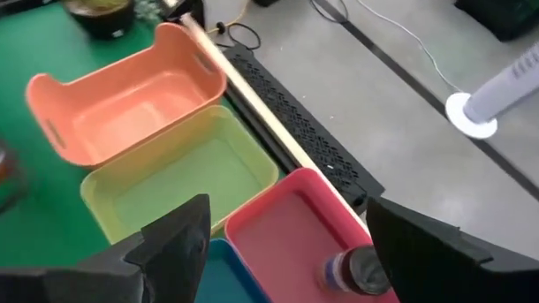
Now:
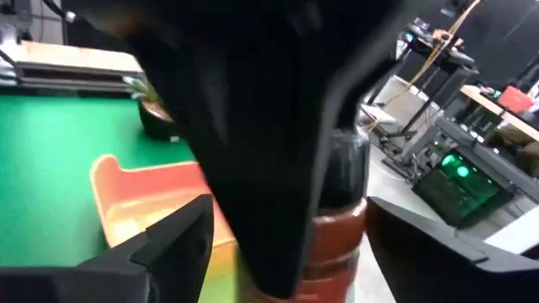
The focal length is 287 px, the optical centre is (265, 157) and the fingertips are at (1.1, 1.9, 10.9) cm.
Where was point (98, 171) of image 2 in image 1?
[32, 94]
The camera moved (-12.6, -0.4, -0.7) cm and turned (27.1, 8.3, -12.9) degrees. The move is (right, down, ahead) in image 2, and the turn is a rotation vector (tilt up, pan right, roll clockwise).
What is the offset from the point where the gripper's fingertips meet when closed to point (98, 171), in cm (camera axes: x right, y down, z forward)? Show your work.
Match in image 1: (32, 94)
Lens distortion: small
Without the rotation = (32, 94) rotated by (-27.1, -8.3, 12.9) degrees = (-28, 170)
Disparity in x = -28 - 98 = -126 px
Pixels from centre = -28 - 265 = -293 px
Depth = (focal length * move right - pixels from centre * move ahead) / disparity = (287 * (-12.6) - (-293) * (-0.7)) / (-126) = (-3616.2 - 205.1) / (-126) = -3821.3 / (-126) = 30.3 cm
Right of the camera ~ -17.8 cm
Down from the camera ~ 1.5 cm
Offset = (right, down, depth) - fingertips = (-17.8, 1.5, 30.3) - (1.1, 1.9, 10.9) = (-18.9, -0.4, 19.4) cm
Between the fingers? no
